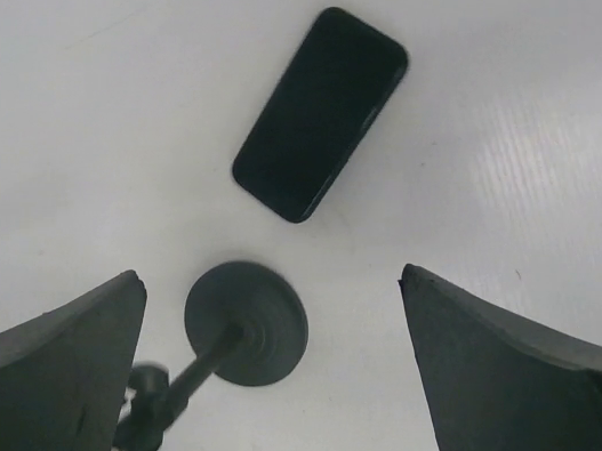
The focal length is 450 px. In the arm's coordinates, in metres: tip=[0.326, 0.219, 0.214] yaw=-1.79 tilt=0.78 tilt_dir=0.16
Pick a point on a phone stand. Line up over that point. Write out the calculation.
Phone stand: at (248, 321)
Where the gripper would land: (368, 205)
Gap right in the picture ≈ -0.094 m
Gap up in the picture ≈ -0.099 m
Picture right, in the arm's axes = (cos(yaw), sin(yaw)) = (cos(-1.79), sin(-1.79)) = (-0.217, -0.976)
Picture up, in the arm's axes = (-sin(yaw), cos(yaw)) = (0.976, -0.217)
Move = gap right · picture right + gap up · picture up = -0.094 · (-0.217, -0.976) + (-0.099) · (0.976, -0.217) = (-0.076, 0.113) m
New position = tip + move = (0.326, 0.219) + (-0.076, 0.113) = (0.250, 0.332) m
Distance to move = √((-0.076)² + 0.113²) = 0.136 m
Lined up before moving (within 0.02 m)? 0.136 ≥ 0.02, so no
